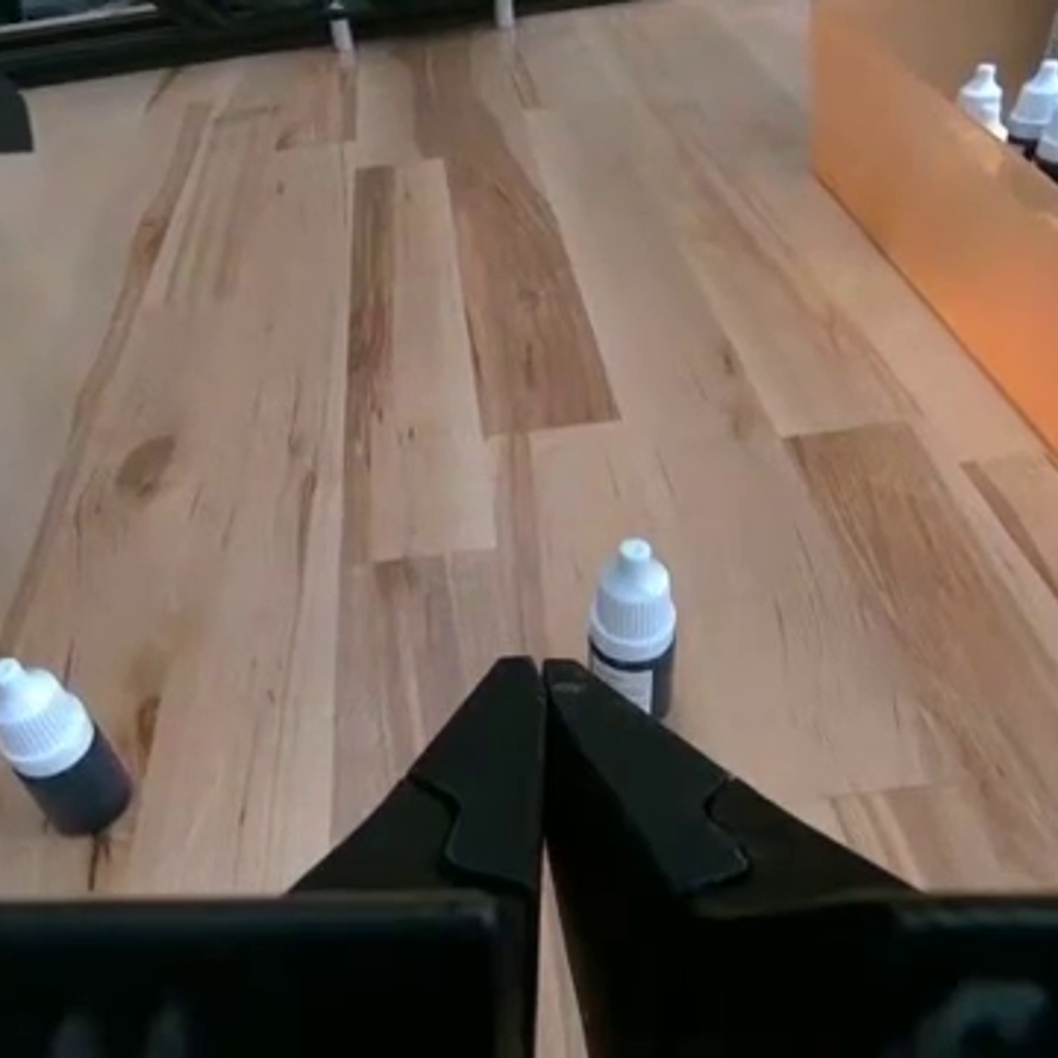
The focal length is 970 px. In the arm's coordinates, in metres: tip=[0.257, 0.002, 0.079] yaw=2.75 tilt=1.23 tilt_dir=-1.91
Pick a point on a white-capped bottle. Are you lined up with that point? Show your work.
White-capped bottle: pixel (633, 624)
Spot straight below the gripper: (579, 1037)
Error right in the picture ≈ 0.020 m
Error up in the picture ≈ 0.065 m
Picture right, in the arm's axes = (cos(yaw), sin(yaw)) = (cos(2.75), sin(2.75)) = (-0.924, 0.382)
Picture up, in the arm's axes = (-sin(yaw), cos(yaw)) = (-0.382, -0.924)
Move = error right × picture right + error up × picture up = 0.020 × (-0.924, 0.382) + 0.065 × (-0.382, -0.924) = (-0.043, -0.052) m
Goal = tip + move = (0.257, 0.002) + (-0.043, -0.052) = (0.214, -0.050) m
Distance to move = √((-0.043)² + (-0.052)²) = 0.067 m
Lined up (within 0.02 m)? 0.067 ≥ 0.02, so no
